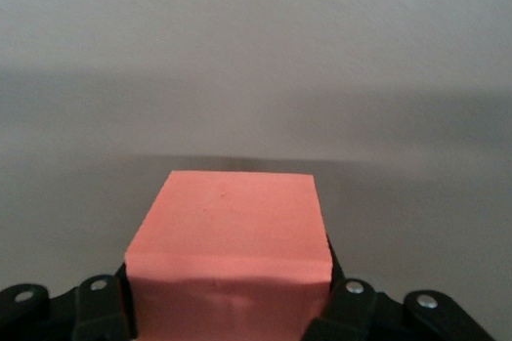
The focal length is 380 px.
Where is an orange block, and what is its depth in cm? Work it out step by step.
Position in the image: (229, 259)
Edge pixels: (125, 259), (330, 259)
Size in the image = 330 - 125 = 205 px
Real size ≈ 6.1 cm
Distance from the camera = focal length × real size / size in the image = 380 × 6.1 / 205 = 11.3 cm
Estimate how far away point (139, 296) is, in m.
0.117
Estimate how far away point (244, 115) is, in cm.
21.4
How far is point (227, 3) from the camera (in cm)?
20.1
